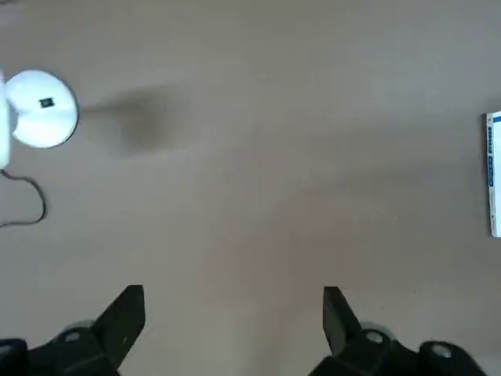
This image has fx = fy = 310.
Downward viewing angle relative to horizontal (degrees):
79
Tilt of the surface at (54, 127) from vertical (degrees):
67
